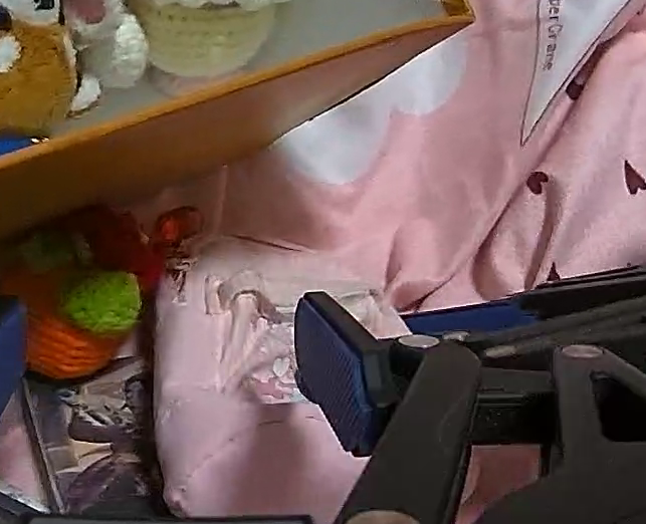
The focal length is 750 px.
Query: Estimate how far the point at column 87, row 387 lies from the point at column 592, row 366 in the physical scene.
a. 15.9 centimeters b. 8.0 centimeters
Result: a
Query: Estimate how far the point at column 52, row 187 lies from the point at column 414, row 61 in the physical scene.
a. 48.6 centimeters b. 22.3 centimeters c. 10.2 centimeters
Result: b
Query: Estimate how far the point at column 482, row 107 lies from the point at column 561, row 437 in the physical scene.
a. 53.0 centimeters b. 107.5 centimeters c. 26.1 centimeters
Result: c
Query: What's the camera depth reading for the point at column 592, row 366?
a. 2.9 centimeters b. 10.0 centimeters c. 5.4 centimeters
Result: b
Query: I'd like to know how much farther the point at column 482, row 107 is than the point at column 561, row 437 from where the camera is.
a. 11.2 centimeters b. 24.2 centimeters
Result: b
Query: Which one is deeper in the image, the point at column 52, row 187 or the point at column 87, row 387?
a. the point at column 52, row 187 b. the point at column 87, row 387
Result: b
